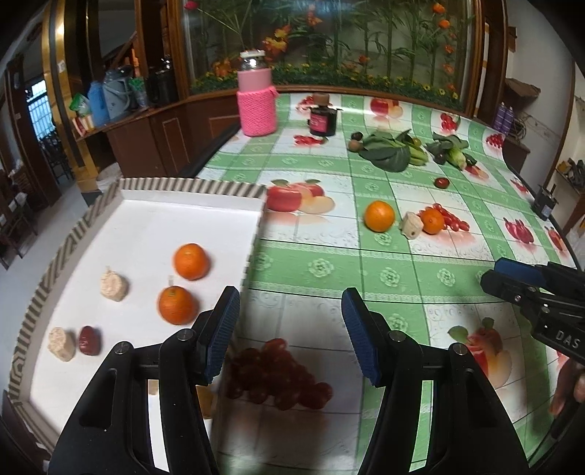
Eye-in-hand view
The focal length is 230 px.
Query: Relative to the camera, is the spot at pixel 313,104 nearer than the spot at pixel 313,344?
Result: no
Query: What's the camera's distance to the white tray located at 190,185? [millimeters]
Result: 244 millimeters
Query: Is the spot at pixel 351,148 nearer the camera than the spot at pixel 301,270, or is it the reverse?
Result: the spot at pixel 301,270
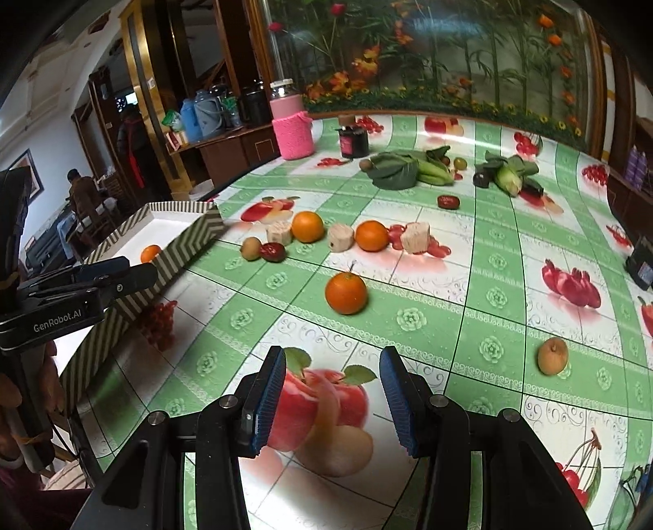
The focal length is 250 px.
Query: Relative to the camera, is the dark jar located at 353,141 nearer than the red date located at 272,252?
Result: no
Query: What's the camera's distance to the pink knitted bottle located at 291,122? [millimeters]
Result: 430 millimeters
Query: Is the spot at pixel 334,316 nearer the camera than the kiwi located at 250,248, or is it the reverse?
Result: the spot at pixel 334,316
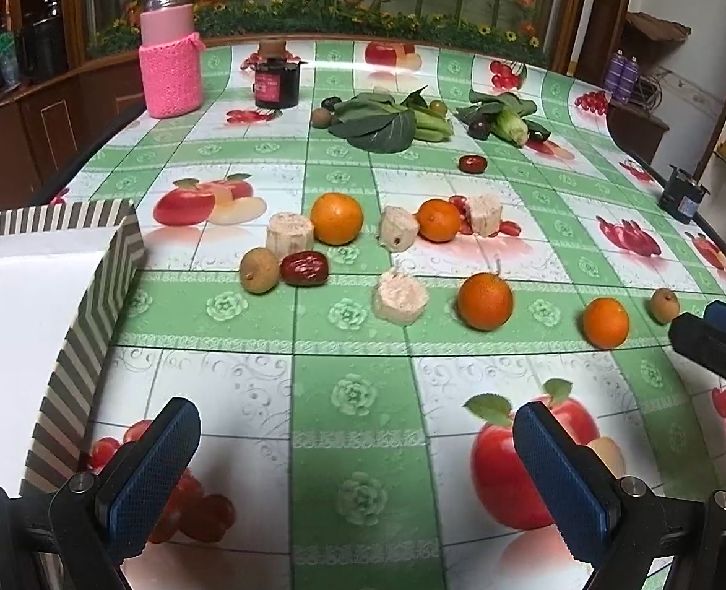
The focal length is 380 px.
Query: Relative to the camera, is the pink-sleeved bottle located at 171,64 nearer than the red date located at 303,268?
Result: no
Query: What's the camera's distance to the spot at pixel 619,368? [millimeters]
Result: 197 millimeters
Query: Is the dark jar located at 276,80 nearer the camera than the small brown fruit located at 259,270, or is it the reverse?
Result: the small brown fruit
